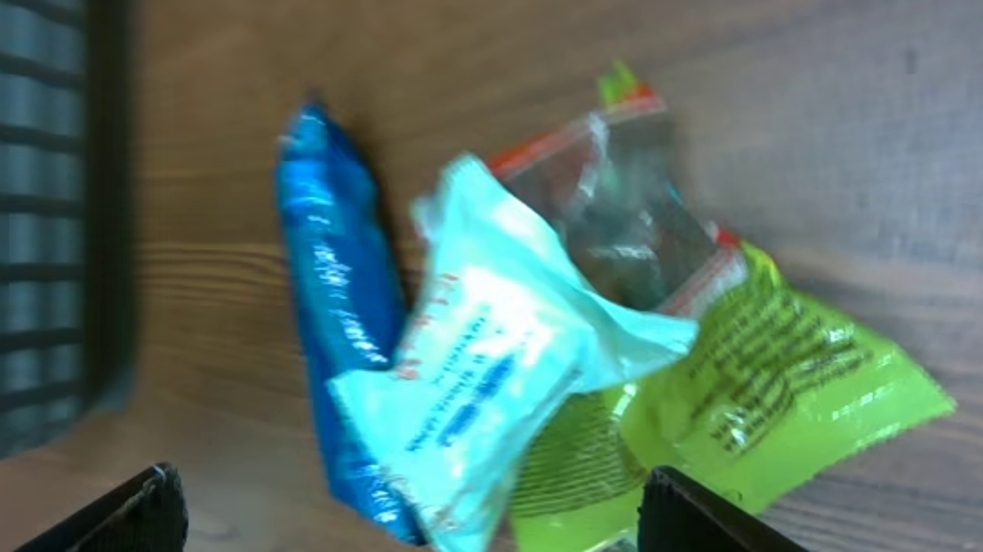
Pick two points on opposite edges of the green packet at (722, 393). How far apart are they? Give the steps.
Actual size ≈ 12.3 cm
Opposite edges: (512, 502), (856, 324)
Size in pixels = √((856 - 512)² + (502 - 324)²) = 387 px
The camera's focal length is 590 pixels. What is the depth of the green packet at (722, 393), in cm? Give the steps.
Distance = focal length × actual size / size in pixels = 590 × 12.3 / 387 = 18.8 cm
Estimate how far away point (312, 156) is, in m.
0.247
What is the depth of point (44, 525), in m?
0.455
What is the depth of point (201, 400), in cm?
35.1
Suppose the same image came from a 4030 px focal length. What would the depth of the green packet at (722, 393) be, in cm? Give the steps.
Distance = focal length × actual size / size in pixels = 4030 × 12.3 / 387 = 128.1 cm
